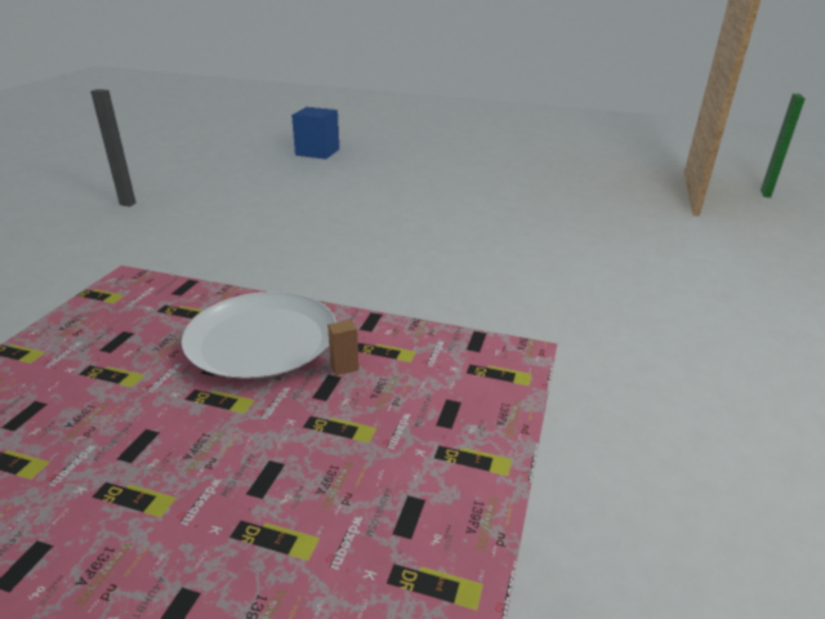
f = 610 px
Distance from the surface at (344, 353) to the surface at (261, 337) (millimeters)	149
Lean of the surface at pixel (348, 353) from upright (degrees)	0
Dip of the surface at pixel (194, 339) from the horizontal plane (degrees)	36
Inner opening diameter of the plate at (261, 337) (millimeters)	207
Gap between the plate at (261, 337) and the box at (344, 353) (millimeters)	8
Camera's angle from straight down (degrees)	58
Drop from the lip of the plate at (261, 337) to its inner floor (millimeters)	17
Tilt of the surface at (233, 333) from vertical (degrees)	90
